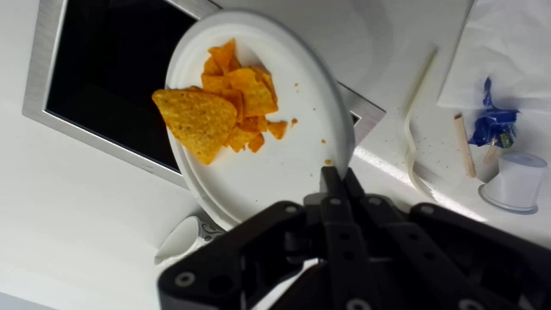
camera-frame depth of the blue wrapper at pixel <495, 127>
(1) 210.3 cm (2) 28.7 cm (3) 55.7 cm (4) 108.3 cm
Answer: (2) 28.7 cm
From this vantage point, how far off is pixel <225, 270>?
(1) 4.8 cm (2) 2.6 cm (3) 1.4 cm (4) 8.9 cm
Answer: (4) 8.9 cm
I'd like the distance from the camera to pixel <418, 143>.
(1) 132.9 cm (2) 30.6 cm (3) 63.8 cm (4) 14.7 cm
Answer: (2) 30.6 cm
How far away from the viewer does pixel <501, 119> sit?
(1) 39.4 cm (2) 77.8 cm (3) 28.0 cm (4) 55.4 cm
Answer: (3) 28.0 cm
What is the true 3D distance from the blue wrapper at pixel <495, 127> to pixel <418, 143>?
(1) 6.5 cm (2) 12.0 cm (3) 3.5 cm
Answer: (1) 6.5 cm
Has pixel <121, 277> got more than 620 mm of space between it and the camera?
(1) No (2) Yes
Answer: (1) No
